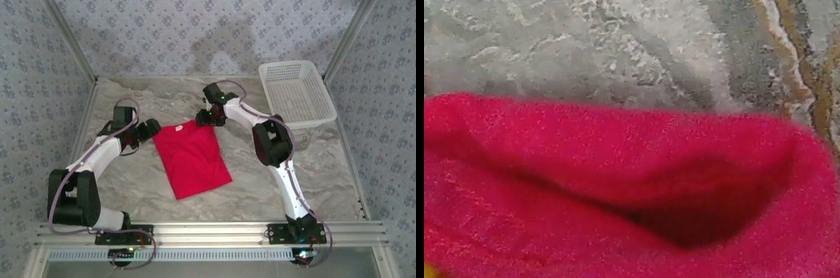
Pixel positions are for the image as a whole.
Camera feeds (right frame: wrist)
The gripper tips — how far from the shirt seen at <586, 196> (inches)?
0.7 in
